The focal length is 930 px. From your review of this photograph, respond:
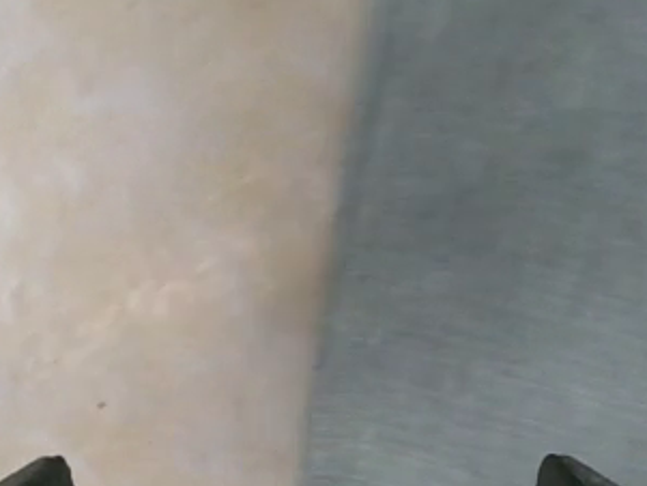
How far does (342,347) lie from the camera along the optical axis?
232 mm

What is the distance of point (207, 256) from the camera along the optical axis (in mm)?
234

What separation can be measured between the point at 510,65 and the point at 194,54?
75mm

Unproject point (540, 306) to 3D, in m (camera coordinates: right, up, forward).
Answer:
(0.053, -0.016, 0.227)

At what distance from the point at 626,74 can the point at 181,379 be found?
0.13 meters

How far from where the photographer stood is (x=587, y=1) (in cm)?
22.0

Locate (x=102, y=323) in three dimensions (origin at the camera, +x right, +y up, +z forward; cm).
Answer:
(-5.7, -2.1, 23.7)

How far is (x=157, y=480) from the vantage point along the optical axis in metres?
0.24

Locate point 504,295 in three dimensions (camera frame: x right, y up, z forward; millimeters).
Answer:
(44, -13, 227)

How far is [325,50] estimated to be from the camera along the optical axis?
22.6cm

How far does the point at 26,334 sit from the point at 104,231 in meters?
0.03

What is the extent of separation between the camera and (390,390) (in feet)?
0.76

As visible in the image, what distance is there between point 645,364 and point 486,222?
5.3cm

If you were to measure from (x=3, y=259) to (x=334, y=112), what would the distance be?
0.301ft

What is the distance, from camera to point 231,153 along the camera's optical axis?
231 millimetres

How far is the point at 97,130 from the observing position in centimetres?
23.3

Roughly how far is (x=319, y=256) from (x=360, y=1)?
0.06m

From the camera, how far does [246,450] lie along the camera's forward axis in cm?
23.7
